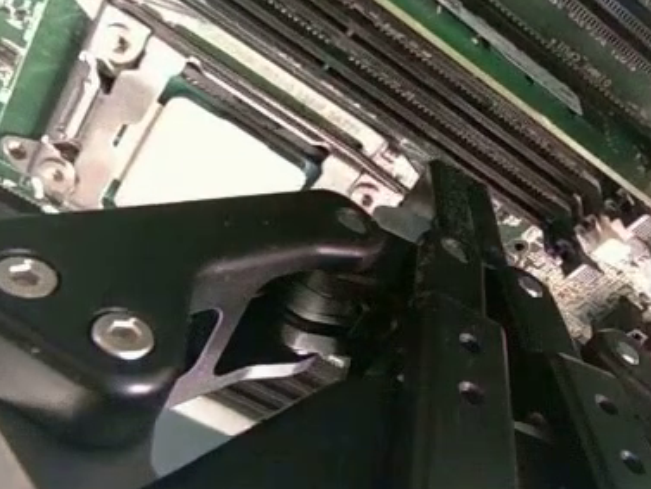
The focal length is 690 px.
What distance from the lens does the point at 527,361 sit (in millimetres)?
100

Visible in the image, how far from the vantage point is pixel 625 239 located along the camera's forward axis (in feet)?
0.527

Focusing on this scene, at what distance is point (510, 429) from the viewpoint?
7.7cm

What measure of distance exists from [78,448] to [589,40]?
0.134 meters

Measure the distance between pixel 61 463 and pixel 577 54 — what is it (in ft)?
0.442

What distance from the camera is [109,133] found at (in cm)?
18.0

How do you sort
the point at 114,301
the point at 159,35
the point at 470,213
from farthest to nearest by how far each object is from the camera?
the point at 159,35, the point at 470,213, the point at 114,301

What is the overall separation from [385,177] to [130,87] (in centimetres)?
6.6

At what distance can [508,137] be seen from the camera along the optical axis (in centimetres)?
16.4

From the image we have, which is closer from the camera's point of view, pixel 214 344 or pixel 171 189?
pixel 214 344

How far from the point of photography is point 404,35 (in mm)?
153

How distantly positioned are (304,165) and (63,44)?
6.6 centimetres

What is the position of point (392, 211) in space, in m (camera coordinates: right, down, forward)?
(0.013, -0.006, 0.134)

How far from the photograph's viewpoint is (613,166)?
0.138 metres

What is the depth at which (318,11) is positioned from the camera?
15.5cm

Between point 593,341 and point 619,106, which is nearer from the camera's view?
point 593,341

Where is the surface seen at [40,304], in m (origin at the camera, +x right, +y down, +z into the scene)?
(-0.029, 0.006, 0.073)

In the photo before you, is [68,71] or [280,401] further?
[280,401]

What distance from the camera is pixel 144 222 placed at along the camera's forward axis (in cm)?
9.1

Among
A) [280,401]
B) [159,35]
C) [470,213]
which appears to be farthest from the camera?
[280,401]

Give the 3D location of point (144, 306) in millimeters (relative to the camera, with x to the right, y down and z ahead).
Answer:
(-20, 7, 78)

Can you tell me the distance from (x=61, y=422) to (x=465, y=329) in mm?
50

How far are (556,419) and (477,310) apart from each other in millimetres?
22
